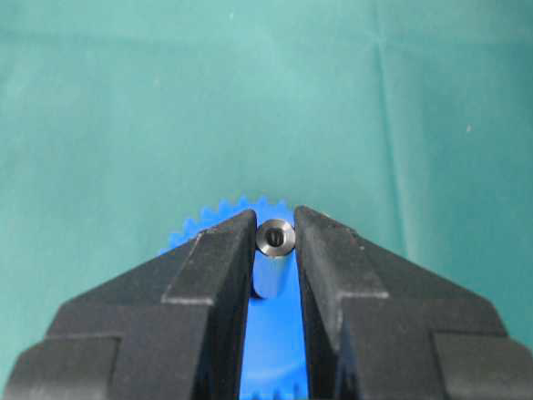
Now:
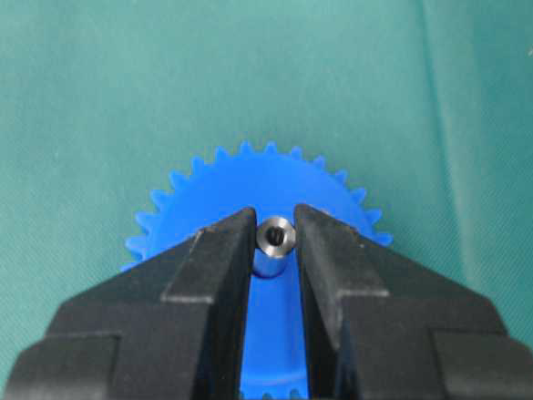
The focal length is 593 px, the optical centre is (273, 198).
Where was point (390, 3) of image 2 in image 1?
[358, 87]
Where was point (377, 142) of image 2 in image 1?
[346, 199]
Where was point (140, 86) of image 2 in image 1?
[160, 152]
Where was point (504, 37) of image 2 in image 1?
[447, 116]
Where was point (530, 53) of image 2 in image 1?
[468, 129]
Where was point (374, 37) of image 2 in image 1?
[345, 115]
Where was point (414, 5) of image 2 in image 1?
[377, 89]
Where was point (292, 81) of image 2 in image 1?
[279, 150]
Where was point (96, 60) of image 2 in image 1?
[124, 131]
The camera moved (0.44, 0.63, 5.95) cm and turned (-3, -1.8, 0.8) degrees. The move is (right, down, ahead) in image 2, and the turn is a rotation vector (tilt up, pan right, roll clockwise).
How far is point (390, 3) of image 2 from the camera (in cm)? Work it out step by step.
In image 1: (358, 87)
Lens distortion: small
Without the rotation = (358, 87) rotated by (3, 1.8, -0.8) degrees = (376, 53)
Shift in y = 53 - 3 = 50 px
Pixels from centre = 53 - 198 = -145 px
Depth = (focal length * move down - pixels from centre * move ahead) / shift = (593 * 0.63 - (-145) * 5.95) / 50 = (373.59 - (-862.75)) / 50 = 1236.34 / 50 = 24.7 cm
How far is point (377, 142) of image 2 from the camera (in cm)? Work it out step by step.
In image 1: (346, 199)
Lens distortion: small
Without the rotation = (346, 199) rotated by (3, 1.8, -0.8) degrees = (365, 167)
Shift in y = 167 - 142 = 25 px
Pixels from centre = 167 - 198 = -31 px
Depth = (focal length * move down - pixels from centre * move ahead) / shift = (593 * 0.63 - (-31) * 5.95) / 25 = (373.59 - (-184.45)) / 25 = 558.04 / 25 = 22.3 cm
